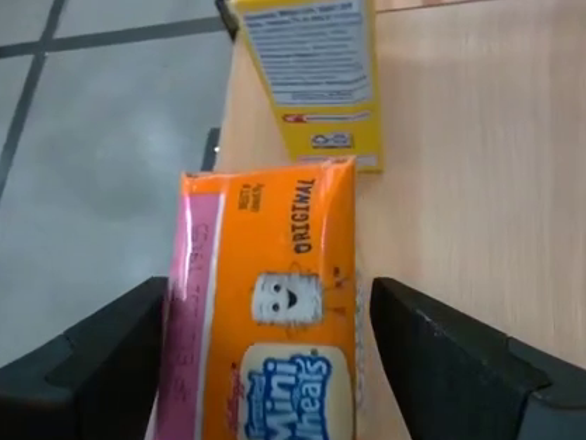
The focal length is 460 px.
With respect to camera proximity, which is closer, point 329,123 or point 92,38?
point 329,123

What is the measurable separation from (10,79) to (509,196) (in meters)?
2.19

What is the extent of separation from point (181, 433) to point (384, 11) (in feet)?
0.83

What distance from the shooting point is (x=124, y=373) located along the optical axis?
0.07 meters

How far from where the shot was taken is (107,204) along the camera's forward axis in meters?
1.49

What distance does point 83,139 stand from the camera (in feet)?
5.31

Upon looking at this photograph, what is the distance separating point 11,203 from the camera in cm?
158.5

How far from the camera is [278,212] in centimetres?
9.3

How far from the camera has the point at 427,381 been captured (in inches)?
3.34

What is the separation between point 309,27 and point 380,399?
146 mm

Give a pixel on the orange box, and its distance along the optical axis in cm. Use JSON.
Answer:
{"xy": [266, 331], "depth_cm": 8.5}

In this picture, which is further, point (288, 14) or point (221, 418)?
point (288, 14)

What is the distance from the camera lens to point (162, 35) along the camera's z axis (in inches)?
67.93

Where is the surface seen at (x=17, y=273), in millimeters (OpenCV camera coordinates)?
(-954, 185, 1465)

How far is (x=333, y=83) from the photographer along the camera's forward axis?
0.536ft

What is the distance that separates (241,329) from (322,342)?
0.60 inches

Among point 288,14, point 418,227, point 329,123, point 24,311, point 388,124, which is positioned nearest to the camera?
point 288,14

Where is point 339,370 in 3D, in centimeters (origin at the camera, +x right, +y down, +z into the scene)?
(0.8, 2.7, 8.3)
